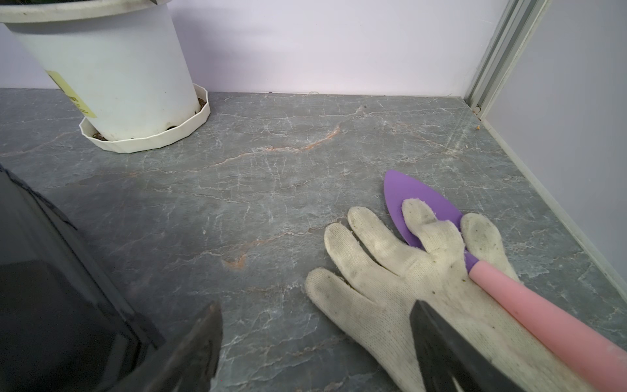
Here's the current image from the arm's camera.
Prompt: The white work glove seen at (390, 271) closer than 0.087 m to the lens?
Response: No.

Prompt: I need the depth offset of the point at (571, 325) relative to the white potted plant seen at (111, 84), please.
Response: -0.096 m.

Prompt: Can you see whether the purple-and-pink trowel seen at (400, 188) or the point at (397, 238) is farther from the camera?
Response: The purple-and-pink trowel seen at (400, 188).

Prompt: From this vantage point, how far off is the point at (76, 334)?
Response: 0.083 m.

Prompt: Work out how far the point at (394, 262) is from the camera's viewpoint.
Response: 0.176 m.

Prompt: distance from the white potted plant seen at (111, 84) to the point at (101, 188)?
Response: 0.108 m.

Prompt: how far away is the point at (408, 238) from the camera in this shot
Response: 0.194 m.

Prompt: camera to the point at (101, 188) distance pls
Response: 0.250 m.

